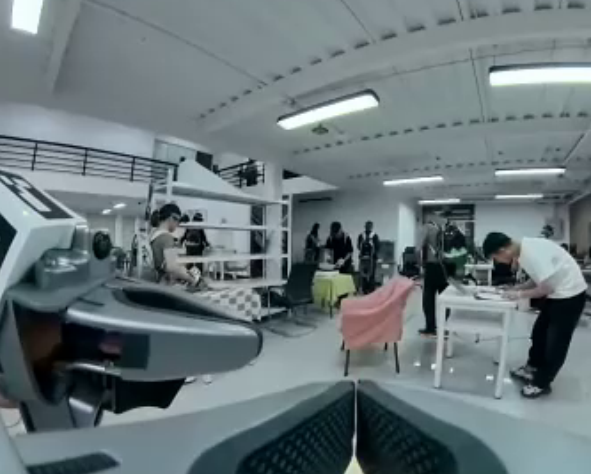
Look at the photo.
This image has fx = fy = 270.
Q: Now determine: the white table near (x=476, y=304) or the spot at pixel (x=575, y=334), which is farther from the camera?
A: The spot at pixel (x=575, y=334).
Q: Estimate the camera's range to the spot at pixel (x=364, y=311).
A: 2.23 meters.
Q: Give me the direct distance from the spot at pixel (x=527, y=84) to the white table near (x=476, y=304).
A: 2.34 meters.
